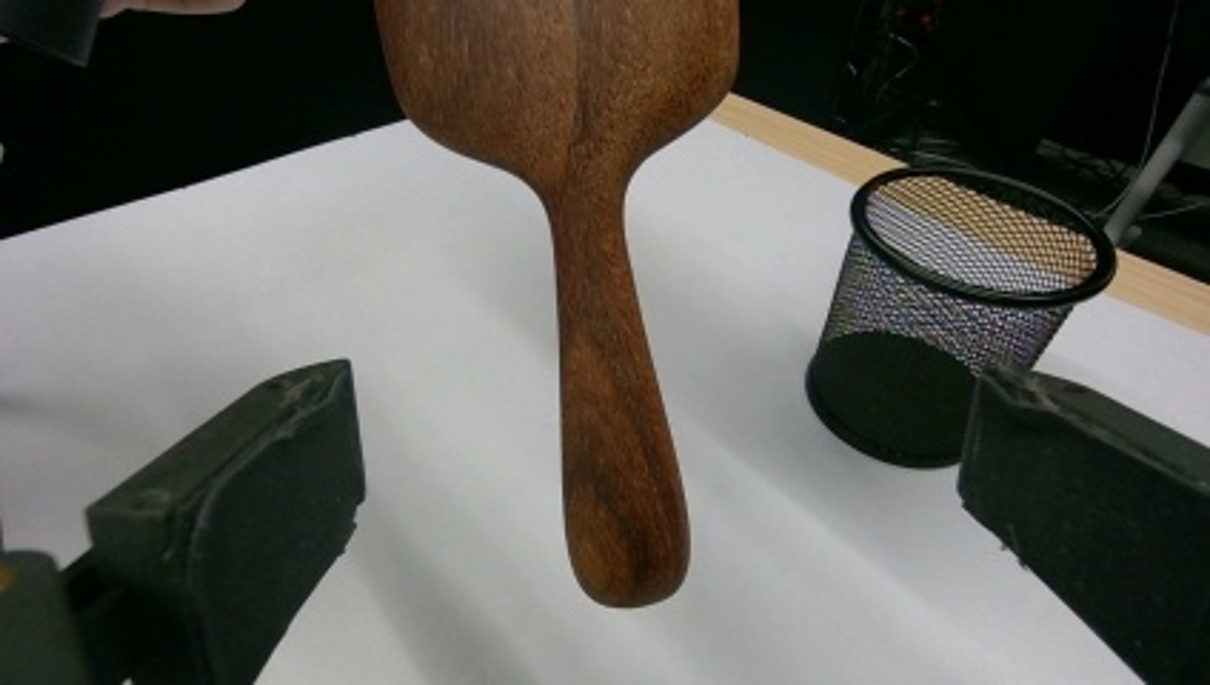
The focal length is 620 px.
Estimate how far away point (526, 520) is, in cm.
25.0
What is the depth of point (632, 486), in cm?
14.5
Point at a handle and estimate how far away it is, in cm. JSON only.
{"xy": [623, 495], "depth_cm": 14.5}
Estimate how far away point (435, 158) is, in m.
0.47
